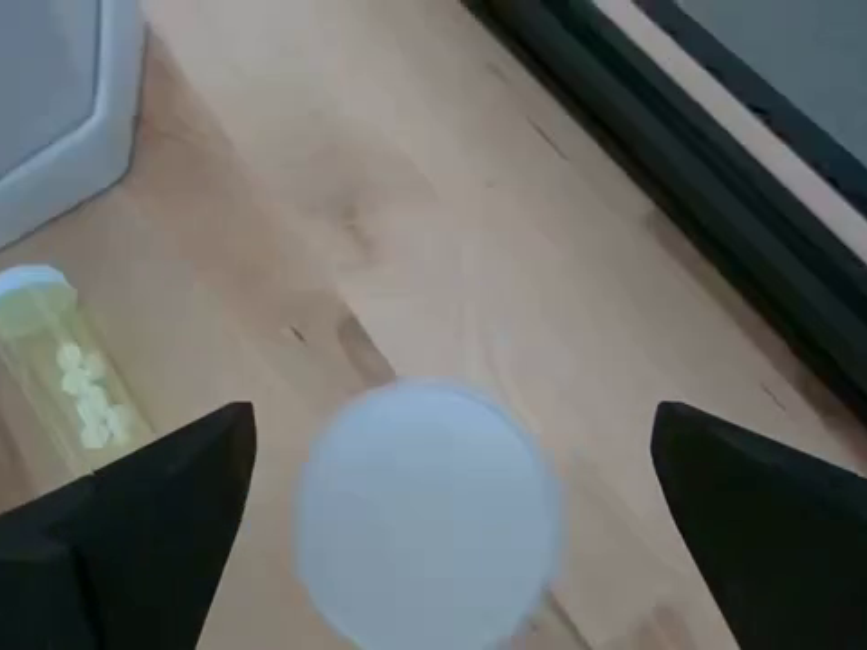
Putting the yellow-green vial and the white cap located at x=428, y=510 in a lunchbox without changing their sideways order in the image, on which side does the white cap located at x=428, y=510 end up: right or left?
right
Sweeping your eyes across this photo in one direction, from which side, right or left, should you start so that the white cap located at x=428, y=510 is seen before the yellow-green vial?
right
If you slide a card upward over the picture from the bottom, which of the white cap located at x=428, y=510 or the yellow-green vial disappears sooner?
the white cap
